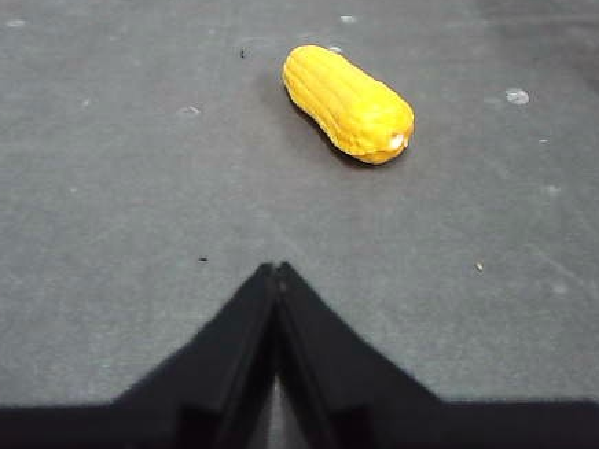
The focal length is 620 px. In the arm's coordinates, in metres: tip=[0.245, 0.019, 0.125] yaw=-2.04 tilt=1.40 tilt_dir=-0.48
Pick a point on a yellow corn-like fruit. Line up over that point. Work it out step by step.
Yellow corn-like fruit: at (346, 103)
Where the gripper would land: below the image
Error right in the image ≈ 0.044 m
Error up in the image ≈ 0.242 m
Image right, in the arm's axes = (cos(yaw), sin(yaw)) = (cos(-2.04), sin(-2.04)) = (-0.452, -0.892)
Image up, in the arm's axes = (-sin(yaw), cos(yaw)) = (0.892, -0.452)
Move = error right × image right + error up × image up = 0.044 × (-0.452, -0.892) + 0.242 × (0.892, -0.452) = (0.196, -0.149) m
Goal = tip + move = (0.245, 0.019) + (0.196, -0.149) = (0.441, -0.130) m
Distance to move = √(0.196² + (-0.149)²) = 0.246 m
Lined up already (within 0.02 m)? 0.246 ≥ 0.02, so no
